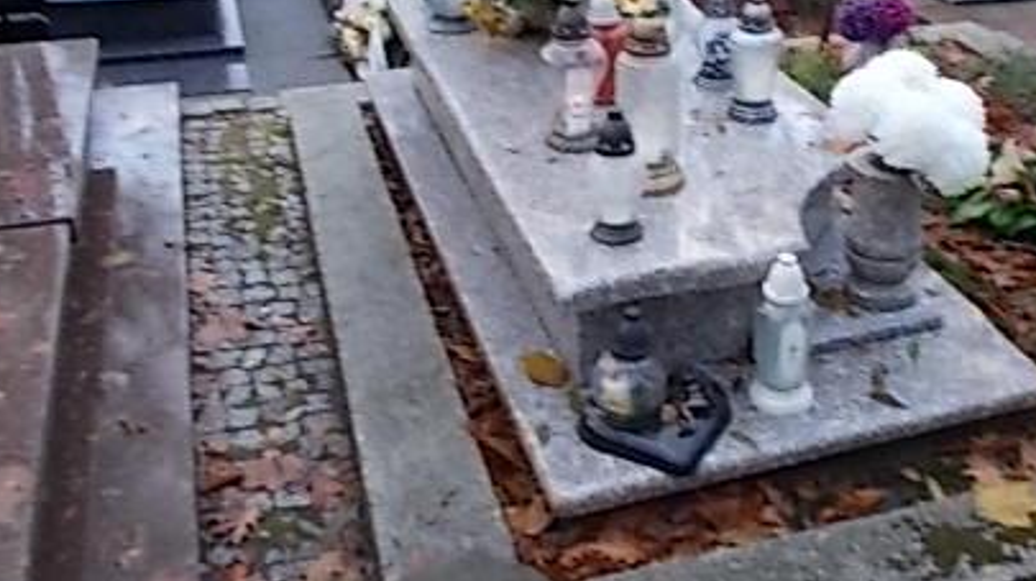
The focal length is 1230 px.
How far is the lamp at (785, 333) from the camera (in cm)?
190.6
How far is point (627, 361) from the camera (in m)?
2.10
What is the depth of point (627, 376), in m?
2.10
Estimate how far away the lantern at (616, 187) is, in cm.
233.4
